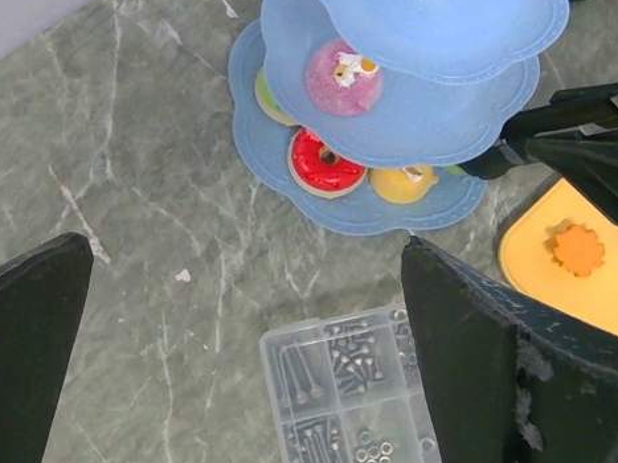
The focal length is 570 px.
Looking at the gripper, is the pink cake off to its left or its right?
right
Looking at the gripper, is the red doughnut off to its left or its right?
right
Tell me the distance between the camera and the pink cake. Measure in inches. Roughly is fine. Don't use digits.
fifteen inches
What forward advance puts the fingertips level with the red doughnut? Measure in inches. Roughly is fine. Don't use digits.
nine inches
